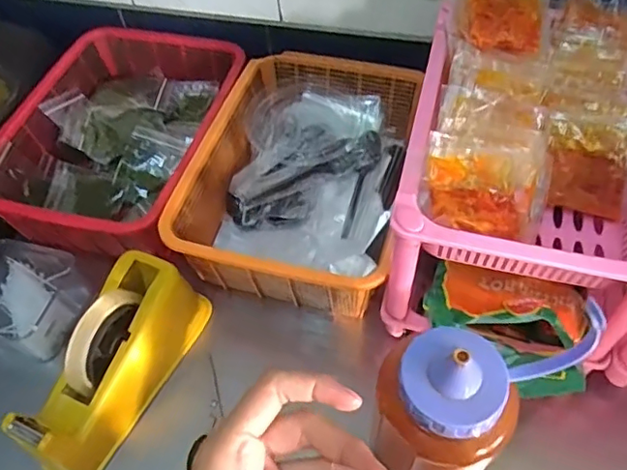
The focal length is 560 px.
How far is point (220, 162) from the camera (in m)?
0.570
